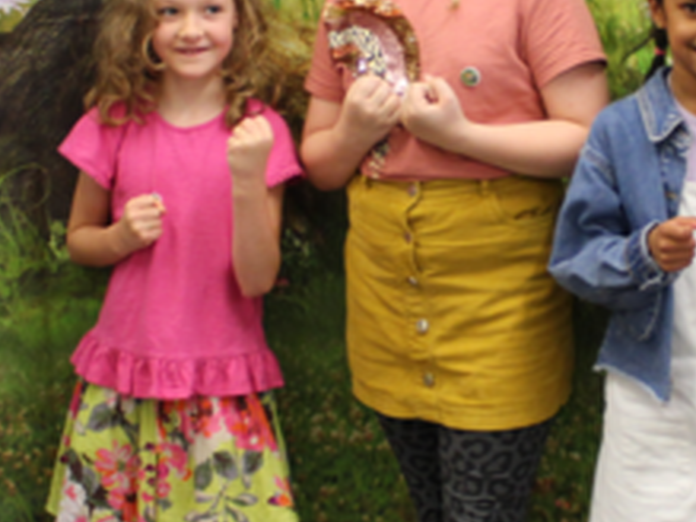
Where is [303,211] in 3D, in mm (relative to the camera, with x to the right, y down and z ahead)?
(-83, -95, 2582)

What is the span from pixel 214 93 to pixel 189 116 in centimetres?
6

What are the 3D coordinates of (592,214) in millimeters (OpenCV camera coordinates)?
(383, -72, 2103)

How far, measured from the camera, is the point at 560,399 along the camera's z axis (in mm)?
2326

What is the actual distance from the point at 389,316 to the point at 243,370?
27 centimetres

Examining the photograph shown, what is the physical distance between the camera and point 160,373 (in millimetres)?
2375

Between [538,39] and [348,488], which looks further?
[348,488]

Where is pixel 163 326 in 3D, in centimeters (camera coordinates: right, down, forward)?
(-31, 11, 238)

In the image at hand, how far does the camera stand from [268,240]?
7.58 feet

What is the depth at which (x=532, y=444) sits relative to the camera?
2312 mm

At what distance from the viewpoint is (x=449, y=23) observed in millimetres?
2223

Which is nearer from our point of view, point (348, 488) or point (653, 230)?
point (653, 230)

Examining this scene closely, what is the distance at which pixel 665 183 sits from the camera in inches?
82.5

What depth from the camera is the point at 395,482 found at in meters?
2.65

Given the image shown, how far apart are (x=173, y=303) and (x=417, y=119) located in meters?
0.56

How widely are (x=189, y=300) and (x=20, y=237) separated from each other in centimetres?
49

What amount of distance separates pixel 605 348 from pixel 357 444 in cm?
65

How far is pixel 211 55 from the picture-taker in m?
2.35

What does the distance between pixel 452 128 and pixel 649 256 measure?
0.37 metres

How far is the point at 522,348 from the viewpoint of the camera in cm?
226
